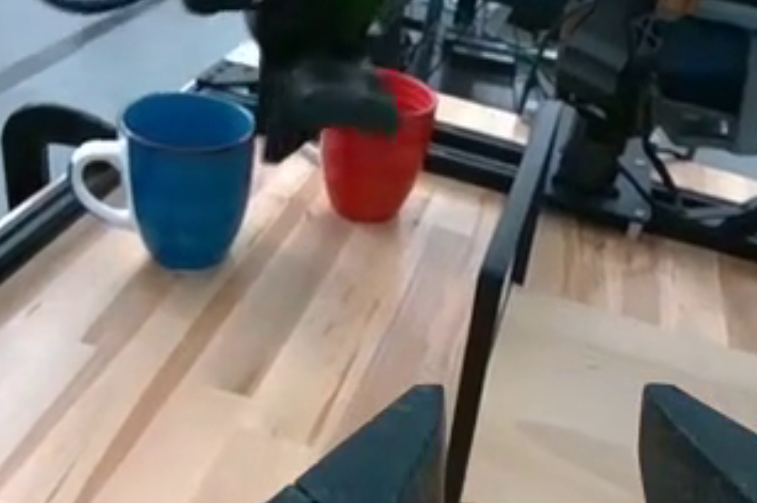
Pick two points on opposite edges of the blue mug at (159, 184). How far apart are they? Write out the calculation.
Physical size ≈ 11.1 cm
Opposite edges: (148, 249), (175, 91)
Size in the image = √((175 - 148)² + (249 - 91)²) = 160 px
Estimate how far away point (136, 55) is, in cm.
281.0
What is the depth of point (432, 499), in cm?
9.1
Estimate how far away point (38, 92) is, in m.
2.459
